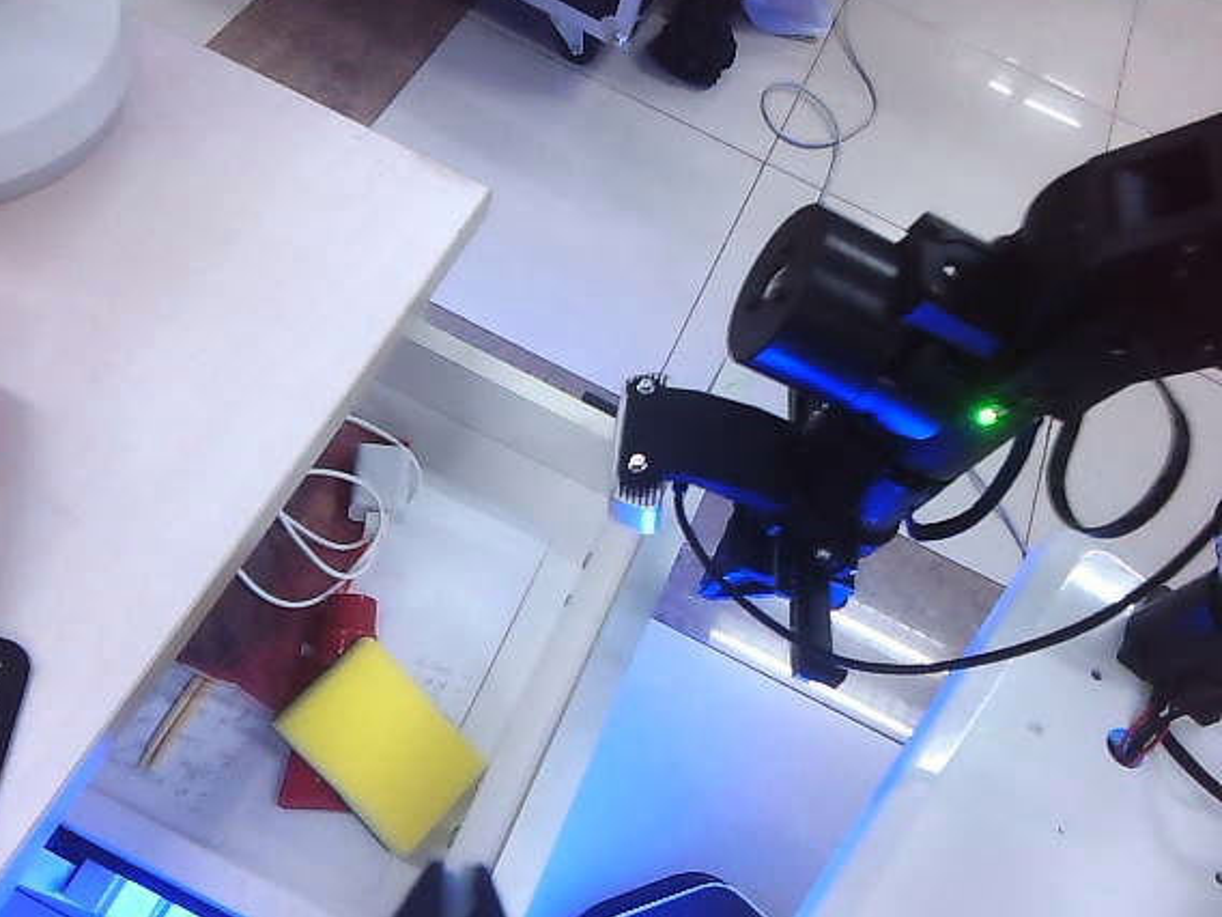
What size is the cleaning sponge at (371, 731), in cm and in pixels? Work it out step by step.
True span: about 10.4 cm
Edges: (320, 678), (447, 812)
Apparent span = sqrt((447 - 320)^2 + (812 - 678)^2) = 185 px
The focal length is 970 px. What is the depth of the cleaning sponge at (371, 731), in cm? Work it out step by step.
Distance from the camera = focal length * true span / apparent span = 970 * 10.4 / 185 = 54.5 cm
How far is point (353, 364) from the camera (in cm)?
50.8
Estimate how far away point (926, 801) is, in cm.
45.7
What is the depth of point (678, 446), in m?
0.41
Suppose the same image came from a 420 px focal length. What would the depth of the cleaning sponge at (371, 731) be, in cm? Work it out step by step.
Distance from the camera = focal length * true span / apparent span = 420 * 10.4 / 185 = 23.6 cm
